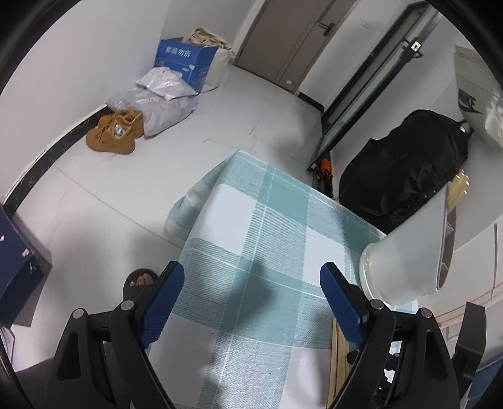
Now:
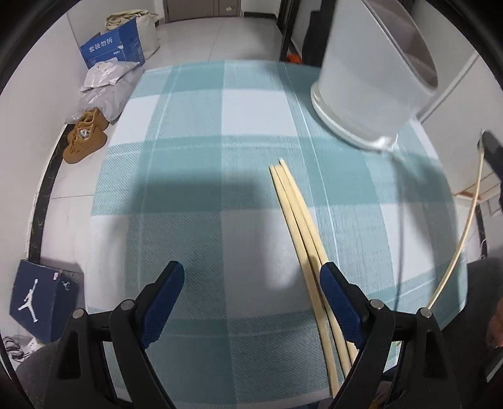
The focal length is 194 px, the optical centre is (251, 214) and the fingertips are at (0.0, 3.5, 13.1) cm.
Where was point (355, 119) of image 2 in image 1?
[384, 295]
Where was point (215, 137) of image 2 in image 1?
[297, 282]
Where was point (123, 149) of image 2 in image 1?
[218, 253]
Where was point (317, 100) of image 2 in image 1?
[366, 266]
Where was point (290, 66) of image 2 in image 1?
[351, 218]
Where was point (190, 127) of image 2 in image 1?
[281, 262]
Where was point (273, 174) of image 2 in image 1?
[333, 325]
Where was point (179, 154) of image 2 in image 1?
[269, 288]
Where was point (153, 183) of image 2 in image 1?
[245, 309]
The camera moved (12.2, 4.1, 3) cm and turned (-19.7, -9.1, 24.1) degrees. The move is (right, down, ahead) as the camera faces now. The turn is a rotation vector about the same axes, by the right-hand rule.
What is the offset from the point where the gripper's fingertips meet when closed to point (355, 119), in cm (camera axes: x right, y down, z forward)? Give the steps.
Match in image 1: (384, 295)
Lens distortion: too large to triangulate
Depth by eye ≈ 13.6 cm
Right of the camera ≈ 9.1 cm
Down from the camera ≈ -8.3 cm
Offset = (right, down, depth) − fingertips = (9.1, -8.3, 13.6) − (0.0, 3.5, 13.1) = (9.1, -11.8, 0.5) cm
Between the fingers? no
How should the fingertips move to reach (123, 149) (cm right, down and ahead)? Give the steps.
Match in image 1: (218, 253)
Lens distortion: too large to triangulate
Depth by eye ≈ 14.7 cm
Right of the camera ≈ -12.1 cm
Down from the camera ≈ -6.2 cm
Offset = (right, down, depth) − fingertips = (-12.1, -6.2, 14.7) − (0.0, 3.5, 13.1) = (-12.1, -9.7, 1.6) cm
Between the fingers? no
